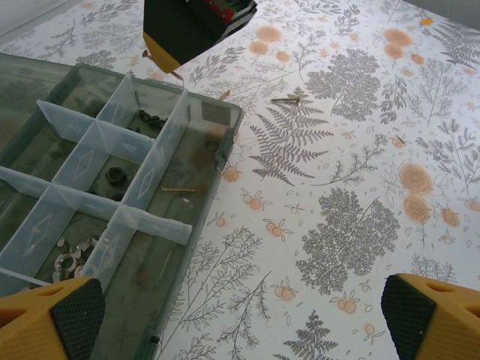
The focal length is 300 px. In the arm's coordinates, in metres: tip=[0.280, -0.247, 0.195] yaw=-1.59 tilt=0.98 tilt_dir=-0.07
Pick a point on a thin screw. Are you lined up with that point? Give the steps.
Thin screw: pixel (163, 189)
Spot straight below the gripper: (228, 331)
Gap right in the image: about -0.070 m
Gap up in the image: about 0.135 m
Image right, in the arm's axes = (cos(yaw), sin(yaw)) = (cos(-1.59), sin(-1.59)) = (-0.019, -1.000)
Image up, in the arm's axes = (-sin(yaw), cos(yaw)) = (1.000, -0.019)
Move = gap right * image right + gap up * image up = -0.070 * (-0.019, -1.000) + 0.135 * (1.000, -0.019) = (0.136, 0.067) m
Goal = tip + move = (0.280, -0.247) + (0.136, 0.067) = (0.416, -0.180) m
Distance to move = sqrt(0.136^2 + 0.067^2) = 0.152 m
Lined up (within 0.02 m)? 0.152 >= 0.02, so no
